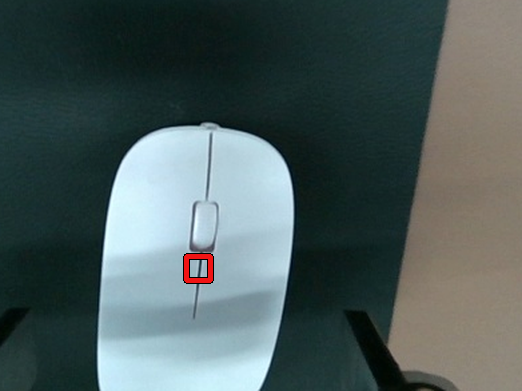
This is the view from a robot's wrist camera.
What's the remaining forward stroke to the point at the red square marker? Around 12 mm.
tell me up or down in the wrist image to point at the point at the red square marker Up.
